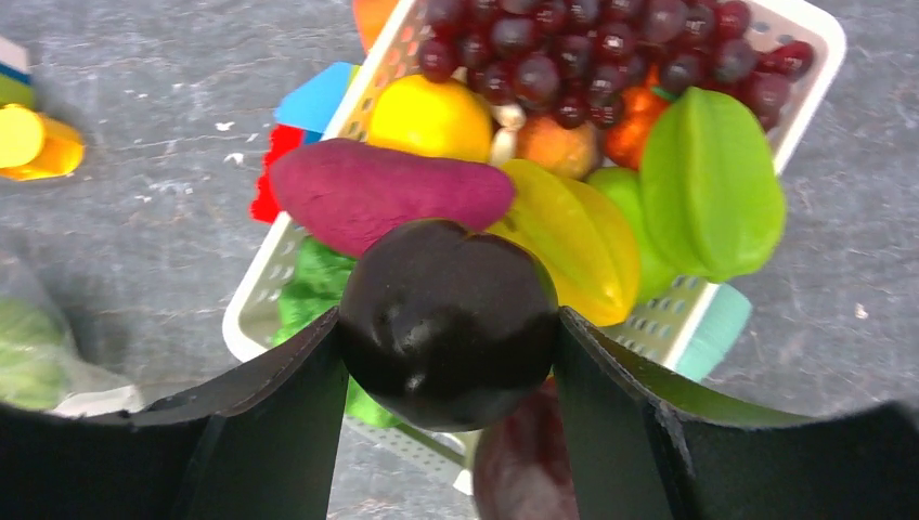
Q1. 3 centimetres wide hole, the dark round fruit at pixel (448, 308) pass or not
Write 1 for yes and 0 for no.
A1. 0

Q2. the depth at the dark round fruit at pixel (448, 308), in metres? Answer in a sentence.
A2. Relative to the camera, the dark round fruit at pixel (448, 308) sits at a depth of 0.115 metres.

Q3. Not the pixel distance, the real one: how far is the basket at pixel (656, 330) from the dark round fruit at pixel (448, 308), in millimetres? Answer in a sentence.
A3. Measured point to point, the basket at pixel (656, 330) and the dark round fruit at pixel (448, 308) are 178 millimetres apart.

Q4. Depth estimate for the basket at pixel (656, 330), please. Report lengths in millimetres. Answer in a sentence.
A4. The basket at pixel (656, 330) sits 252 millimetres from the camera.

